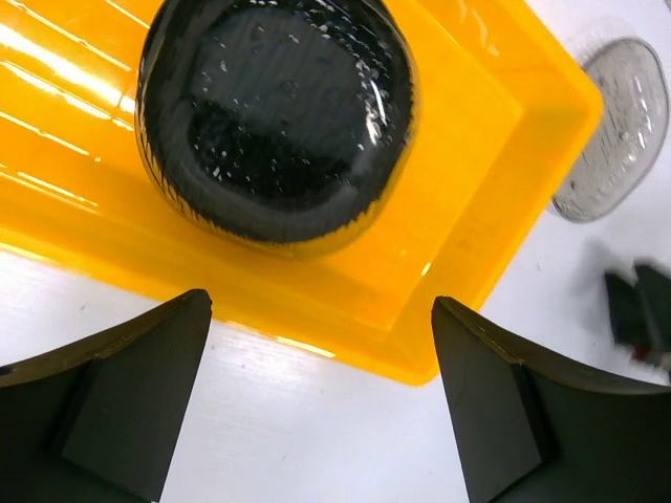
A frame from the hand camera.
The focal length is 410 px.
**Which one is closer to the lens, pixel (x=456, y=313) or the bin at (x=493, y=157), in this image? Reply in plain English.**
Comparing pixel (x=456, y=313) and the bin at (x=493, y=157), the smaller distance from the camera belongs to pixel (x=456, y=313).

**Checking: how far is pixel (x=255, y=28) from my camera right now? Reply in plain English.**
Seen from the camera, pixel (x=255, y=28) lies at a depth of 202 mm.

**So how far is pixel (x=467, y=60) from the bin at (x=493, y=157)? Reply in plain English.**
The distance from pixel (x=467, y=60) to the bin at (x=493, y=157) is 80 mm.

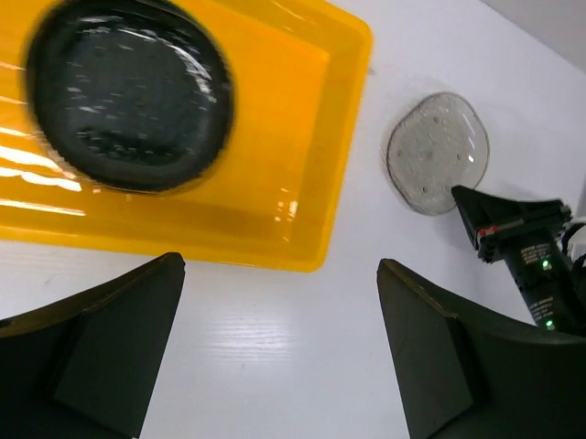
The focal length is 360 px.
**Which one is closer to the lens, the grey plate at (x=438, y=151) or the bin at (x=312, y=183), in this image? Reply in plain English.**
Comparing the grey plate at (x=438, y=151) and the bin at (x=312, y=183), the smaller distance from the camera belongs to the bin.

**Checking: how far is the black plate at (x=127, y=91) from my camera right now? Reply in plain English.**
Seen from the camera, the black plate at (x=127, y=91) lies at a depth of 273 mm.

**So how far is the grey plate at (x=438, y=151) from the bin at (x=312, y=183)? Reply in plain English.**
The distance from the grey plate at (x=438, y=151) to the bin at (x=312, y=183) is 204 mm.

